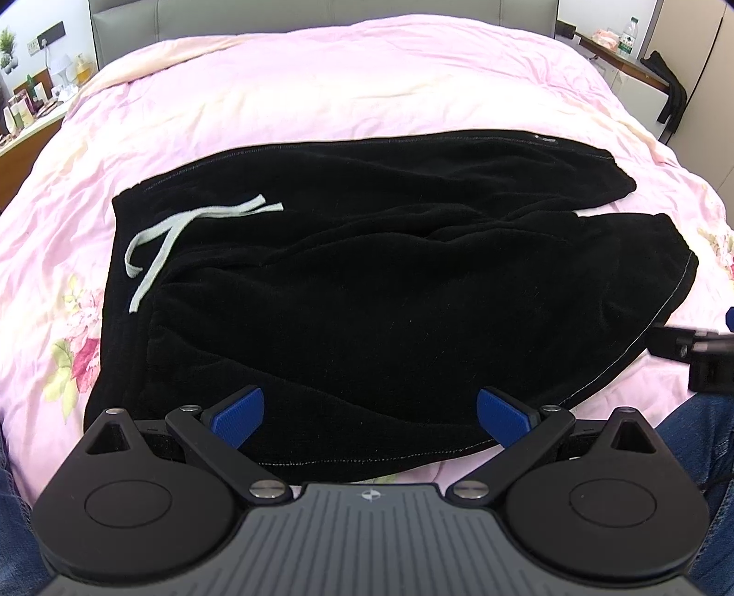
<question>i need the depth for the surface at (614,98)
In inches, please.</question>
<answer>27.5 inches</answer>
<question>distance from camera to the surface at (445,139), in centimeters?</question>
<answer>49.0 centimeters</answer>
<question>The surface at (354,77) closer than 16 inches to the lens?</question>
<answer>nope</answer>
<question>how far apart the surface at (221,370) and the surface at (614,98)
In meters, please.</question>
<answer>1.163 meters</answer>
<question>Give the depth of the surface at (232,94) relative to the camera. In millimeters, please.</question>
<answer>563 millimeters</answer>
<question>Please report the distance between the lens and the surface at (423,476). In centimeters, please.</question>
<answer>24.2 centimeters</answer>
